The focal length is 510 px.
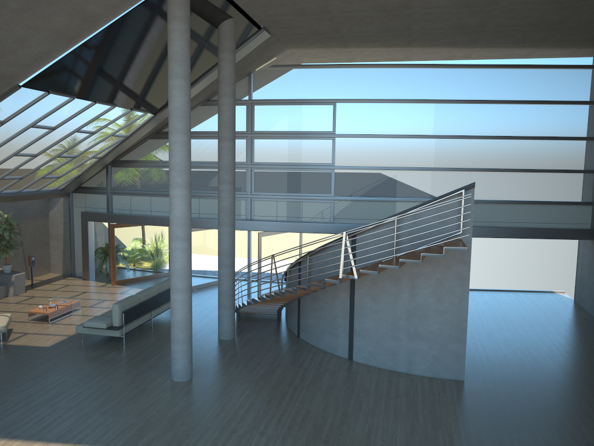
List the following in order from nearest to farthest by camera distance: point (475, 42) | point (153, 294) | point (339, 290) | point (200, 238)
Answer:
point (339, 290) < point (153, 294) < point (475, 42) < point (200, 238)

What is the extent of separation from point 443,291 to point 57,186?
12.5 metres

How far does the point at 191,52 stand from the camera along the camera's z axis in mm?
11429

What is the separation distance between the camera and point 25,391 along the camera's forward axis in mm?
8725

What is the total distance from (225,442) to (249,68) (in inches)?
406

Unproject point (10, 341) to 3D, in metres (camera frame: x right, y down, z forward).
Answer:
(-6.20, 2.57, 11.14)

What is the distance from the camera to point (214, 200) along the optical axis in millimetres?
15485

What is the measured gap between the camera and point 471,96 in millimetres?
14227

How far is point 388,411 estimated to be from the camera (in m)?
8.23

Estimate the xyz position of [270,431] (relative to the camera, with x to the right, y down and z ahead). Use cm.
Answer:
(-40, 305, 754)

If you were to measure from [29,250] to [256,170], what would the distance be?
27.2 ft

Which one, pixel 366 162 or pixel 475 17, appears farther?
pixel 366 162

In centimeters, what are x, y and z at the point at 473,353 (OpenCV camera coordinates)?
(373, 276, 1086)

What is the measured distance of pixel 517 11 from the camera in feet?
35.0

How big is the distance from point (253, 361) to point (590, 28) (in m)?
10.6

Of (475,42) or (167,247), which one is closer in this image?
(475,42)

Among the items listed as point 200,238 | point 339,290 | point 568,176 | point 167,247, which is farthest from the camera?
point 167,247

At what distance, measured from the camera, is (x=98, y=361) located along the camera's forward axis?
33.2 feet

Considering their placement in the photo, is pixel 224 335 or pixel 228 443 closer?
pixel 228 443

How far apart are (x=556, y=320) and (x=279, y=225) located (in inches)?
307

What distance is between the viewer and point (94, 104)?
11.5 meters

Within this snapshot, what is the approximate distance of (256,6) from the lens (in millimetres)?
10550

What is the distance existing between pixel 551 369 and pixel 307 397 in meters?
5.03
